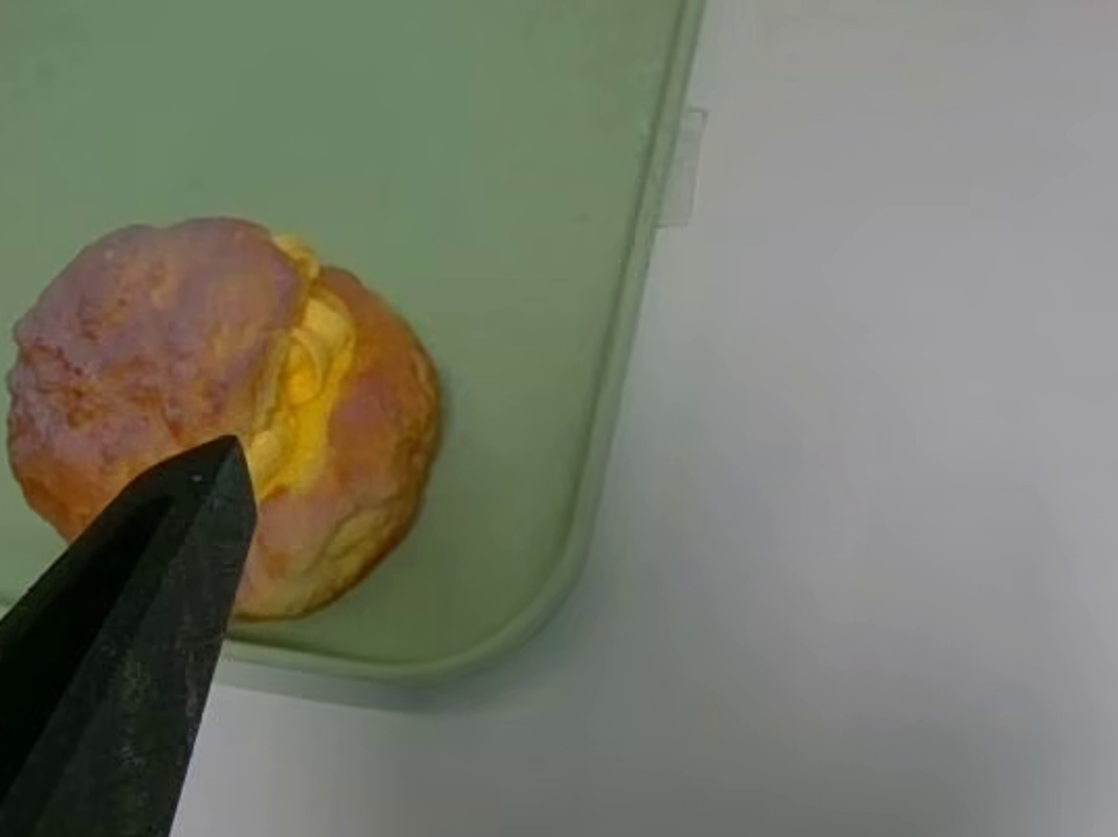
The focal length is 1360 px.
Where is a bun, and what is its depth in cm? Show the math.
Pixel: (194, 338)
Edge pixels: (23, 317), (420, 497)
Apparent span = √((420 - 23)² + (497 - 317)²) = 436 px
Real span ≈ 7.5 cm
Distance = focal length · real span / apparent span = 1360 · 7.5 / 436 = 23.4 cm
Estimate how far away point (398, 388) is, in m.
0.25
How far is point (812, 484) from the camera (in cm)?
26.2
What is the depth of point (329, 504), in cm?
24.2
